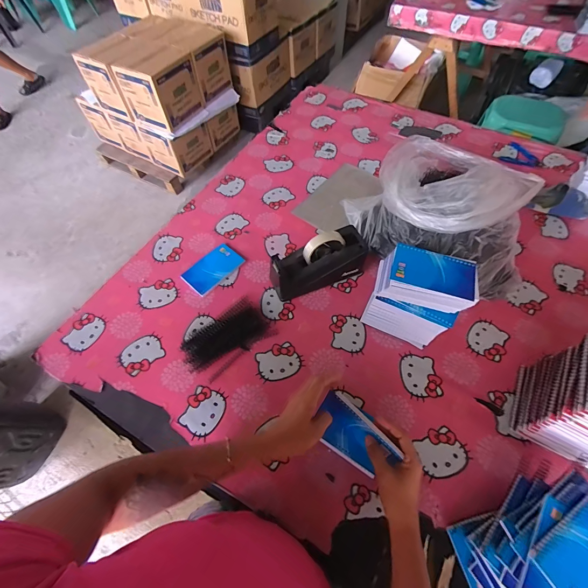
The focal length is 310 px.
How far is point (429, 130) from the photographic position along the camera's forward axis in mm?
987

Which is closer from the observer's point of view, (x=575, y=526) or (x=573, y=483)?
(x=575, y=526)

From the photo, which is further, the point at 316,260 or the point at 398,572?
the point at 316,260

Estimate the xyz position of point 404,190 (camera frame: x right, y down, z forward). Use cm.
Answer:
(21.9, -20.6, 60.9)

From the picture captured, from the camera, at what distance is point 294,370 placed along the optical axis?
1.963 feet

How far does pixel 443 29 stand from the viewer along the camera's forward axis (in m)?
1.63

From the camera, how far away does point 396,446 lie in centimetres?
45.1

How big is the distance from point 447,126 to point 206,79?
5.428 ft

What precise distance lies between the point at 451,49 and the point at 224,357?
2077 millimetres

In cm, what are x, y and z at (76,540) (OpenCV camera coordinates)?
(-22.9, 26.1, 32.3)

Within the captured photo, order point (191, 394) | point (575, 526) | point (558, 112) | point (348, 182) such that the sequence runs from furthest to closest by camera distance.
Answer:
point (558, 112), point (348, 182), point (191, 394), point (575, 526)

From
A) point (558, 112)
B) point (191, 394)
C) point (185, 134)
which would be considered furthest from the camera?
point (185, 134)

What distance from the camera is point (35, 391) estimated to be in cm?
152.4

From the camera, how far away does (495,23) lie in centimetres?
150.2

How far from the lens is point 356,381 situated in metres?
0.59

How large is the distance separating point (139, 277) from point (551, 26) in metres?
2.12

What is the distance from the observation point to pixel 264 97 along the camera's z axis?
97.06 inches

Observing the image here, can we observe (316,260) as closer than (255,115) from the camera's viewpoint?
Yes

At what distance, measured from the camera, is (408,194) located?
0.60 metres

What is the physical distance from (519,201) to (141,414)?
82.2 cm

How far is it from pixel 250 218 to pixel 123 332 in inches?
16.01

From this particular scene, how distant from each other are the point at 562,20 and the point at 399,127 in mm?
1311

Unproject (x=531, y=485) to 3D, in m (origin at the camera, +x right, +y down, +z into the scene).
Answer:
(0.355, 0.287, 0.457)
